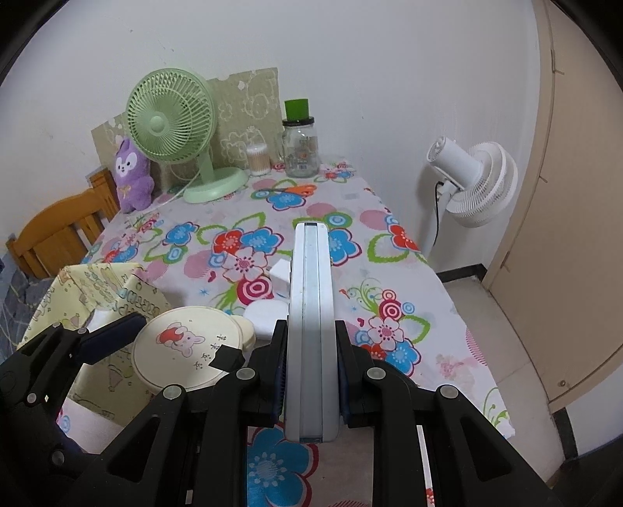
[request] Width across the long white remote seen at [312, 280], please. Measure in inches. Answer in JSON.
[reply] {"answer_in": 0.8}
[request] What's the distance from my viewpoint to the long white remote seen at [312, 280] in inches? Answer in JSON.
[reply] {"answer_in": 4.6}
[request] Could you estimate how far the white fan seen at [471, 183] is from the camera in inches? Answer in JSON.
[reply] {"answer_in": 21.0}
[request] Which one is closer up, the white oval puck seen at [269, 316] or the case seen at [183, 347]? Answer in JSON.
[reply] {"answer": "case"}
